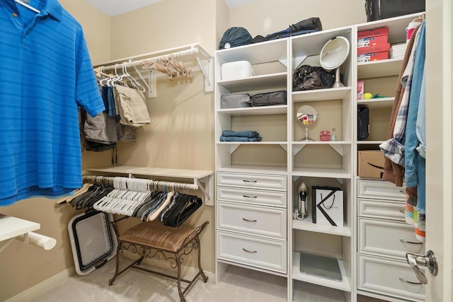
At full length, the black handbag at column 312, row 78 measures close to 1.2 feet.
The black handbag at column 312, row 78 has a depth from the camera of 6.8 feet.
